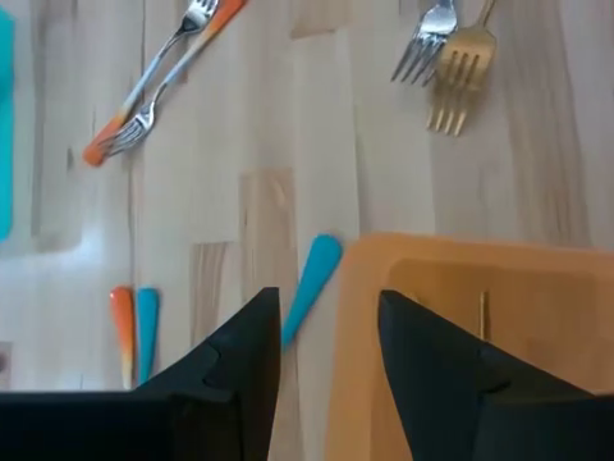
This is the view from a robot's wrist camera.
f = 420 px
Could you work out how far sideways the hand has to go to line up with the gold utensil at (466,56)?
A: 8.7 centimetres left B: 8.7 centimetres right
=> B
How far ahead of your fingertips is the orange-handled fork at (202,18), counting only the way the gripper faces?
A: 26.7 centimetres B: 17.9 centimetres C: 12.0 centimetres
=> A
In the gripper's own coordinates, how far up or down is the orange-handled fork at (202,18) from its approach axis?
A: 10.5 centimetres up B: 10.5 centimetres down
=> A
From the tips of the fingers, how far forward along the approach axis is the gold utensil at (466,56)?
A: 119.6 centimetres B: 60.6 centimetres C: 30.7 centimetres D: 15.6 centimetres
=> D
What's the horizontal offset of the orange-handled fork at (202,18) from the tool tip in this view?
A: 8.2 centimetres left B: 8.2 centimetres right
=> A
